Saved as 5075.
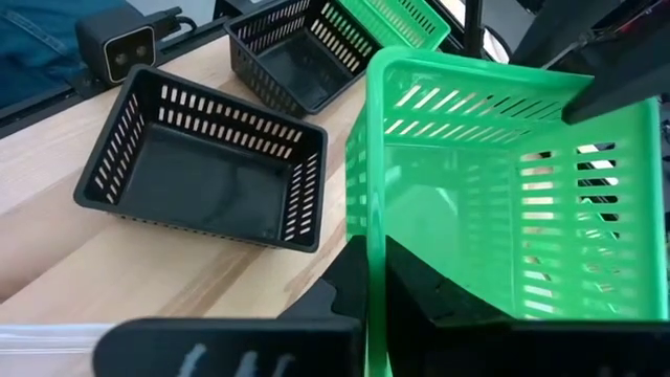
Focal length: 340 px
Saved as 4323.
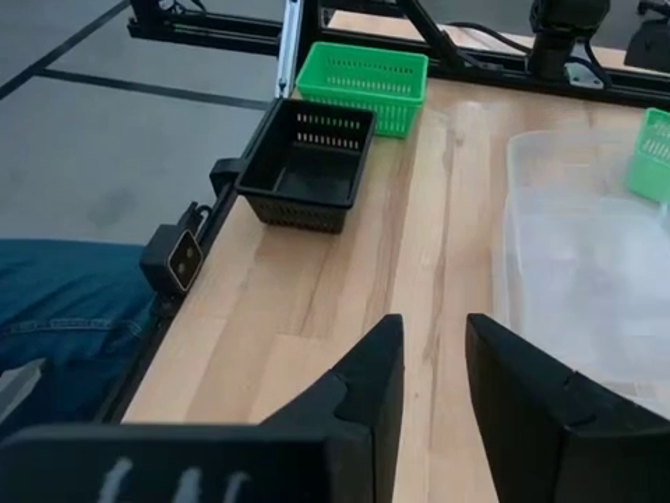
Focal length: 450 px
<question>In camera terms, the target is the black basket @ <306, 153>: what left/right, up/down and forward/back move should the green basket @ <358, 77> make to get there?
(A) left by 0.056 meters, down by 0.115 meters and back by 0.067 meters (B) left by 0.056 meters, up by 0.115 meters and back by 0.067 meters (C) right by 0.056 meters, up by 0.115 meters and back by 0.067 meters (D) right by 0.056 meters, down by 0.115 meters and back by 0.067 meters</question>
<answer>A</answer>
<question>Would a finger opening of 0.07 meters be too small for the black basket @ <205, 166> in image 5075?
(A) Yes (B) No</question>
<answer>A</answer>
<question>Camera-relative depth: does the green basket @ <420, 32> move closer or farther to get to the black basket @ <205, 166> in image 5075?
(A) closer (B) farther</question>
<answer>A</answer>
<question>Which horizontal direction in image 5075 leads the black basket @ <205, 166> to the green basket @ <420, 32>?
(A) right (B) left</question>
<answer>A</answer>
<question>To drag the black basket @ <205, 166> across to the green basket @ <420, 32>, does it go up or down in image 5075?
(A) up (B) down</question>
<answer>A</answer>
